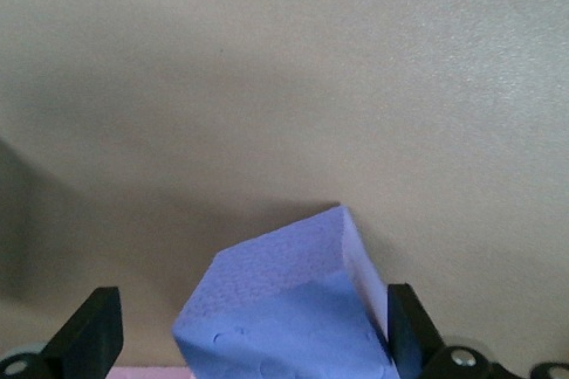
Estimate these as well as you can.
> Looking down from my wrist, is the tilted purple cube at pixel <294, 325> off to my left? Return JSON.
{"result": false}
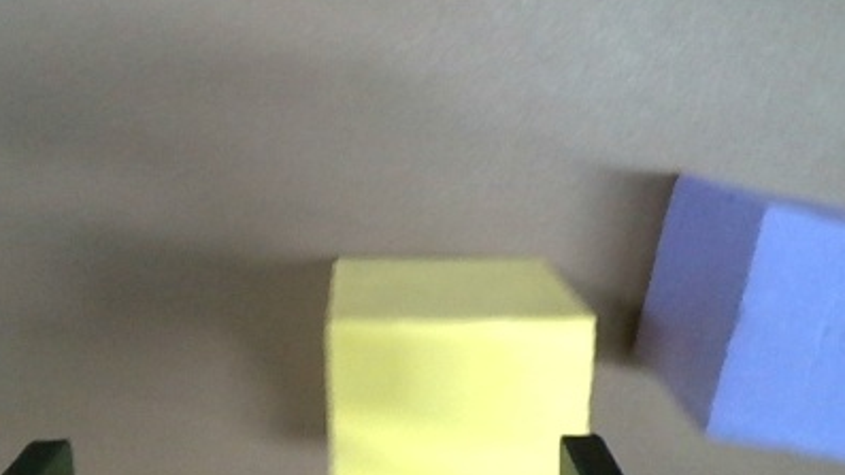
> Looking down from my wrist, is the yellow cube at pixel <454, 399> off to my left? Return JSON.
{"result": false}
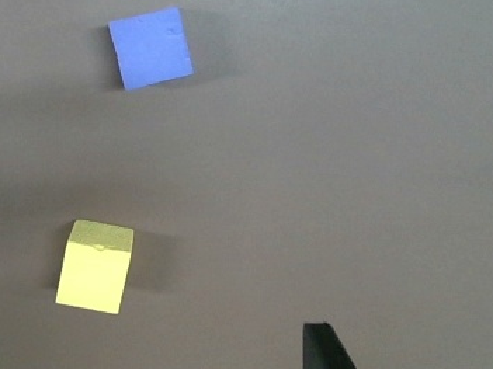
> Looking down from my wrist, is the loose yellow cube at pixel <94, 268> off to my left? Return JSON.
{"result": true}
